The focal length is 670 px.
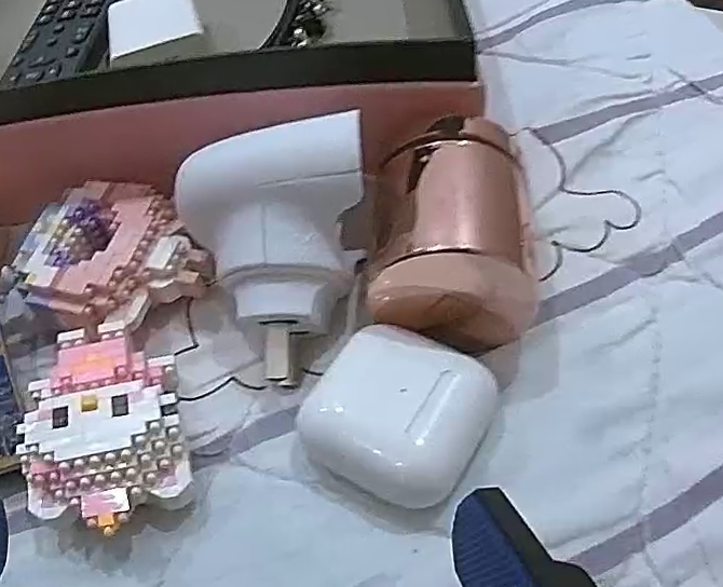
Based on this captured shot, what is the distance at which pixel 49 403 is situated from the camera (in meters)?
0.154

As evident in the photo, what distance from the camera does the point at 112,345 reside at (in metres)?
0.171

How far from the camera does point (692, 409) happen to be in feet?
0.552

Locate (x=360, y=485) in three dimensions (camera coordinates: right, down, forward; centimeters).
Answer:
(0.1, 4.6, 15.7)

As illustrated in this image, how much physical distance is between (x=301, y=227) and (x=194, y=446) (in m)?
0.065

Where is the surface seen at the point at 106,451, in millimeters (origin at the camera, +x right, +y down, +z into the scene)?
(-59, 37, 145)

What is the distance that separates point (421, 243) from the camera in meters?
0.164

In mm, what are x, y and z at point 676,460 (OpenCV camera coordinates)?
(86, 42, 160)

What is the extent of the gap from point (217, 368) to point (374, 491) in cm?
6.0

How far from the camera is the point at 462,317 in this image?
172 millimetres

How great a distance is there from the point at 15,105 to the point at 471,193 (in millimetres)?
140

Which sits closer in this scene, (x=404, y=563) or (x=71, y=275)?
(x=404, y=563)

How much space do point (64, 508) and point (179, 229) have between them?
0.090m

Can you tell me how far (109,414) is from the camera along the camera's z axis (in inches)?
5.96

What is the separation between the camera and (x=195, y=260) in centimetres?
19.1

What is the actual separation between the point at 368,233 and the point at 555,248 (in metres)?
0.063

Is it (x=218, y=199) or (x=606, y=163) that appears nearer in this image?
(x=218, y=199)

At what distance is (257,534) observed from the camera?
0.155m

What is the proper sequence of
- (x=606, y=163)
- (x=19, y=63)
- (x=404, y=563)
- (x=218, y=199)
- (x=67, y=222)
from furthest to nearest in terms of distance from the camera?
(x=19, y=63) → (x=606, y=163) → (x=67, y=222) → (x=218, y=199) → (x=404, y=563)

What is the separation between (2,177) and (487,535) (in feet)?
0.638

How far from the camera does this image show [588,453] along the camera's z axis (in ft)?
0.536

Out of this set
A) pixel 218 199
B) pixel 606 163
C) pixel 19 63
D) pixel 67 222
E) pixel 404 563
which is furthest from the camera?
pixel 19 63

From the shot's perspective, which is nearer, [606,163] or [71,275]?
[71,275]
